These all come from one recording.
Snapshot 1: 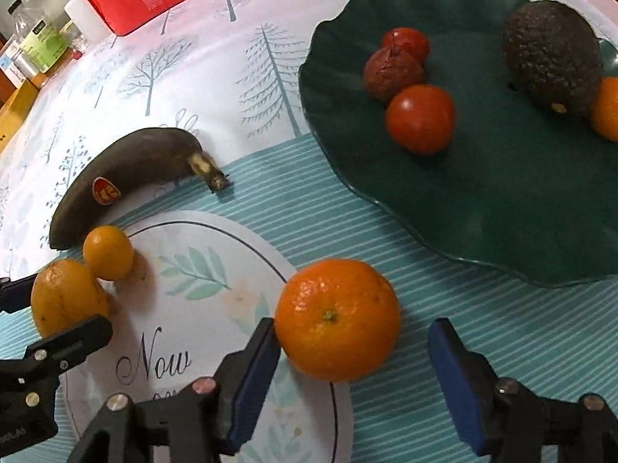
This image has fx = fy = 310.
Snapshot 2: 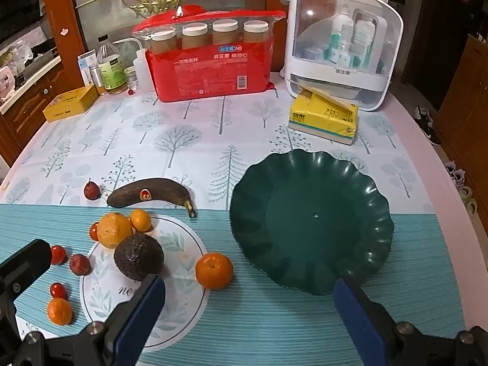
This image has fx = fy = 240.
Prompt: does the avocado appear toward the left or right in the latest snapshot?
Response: left

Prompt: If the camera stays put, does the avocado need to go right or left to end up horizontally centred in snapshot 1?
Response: left

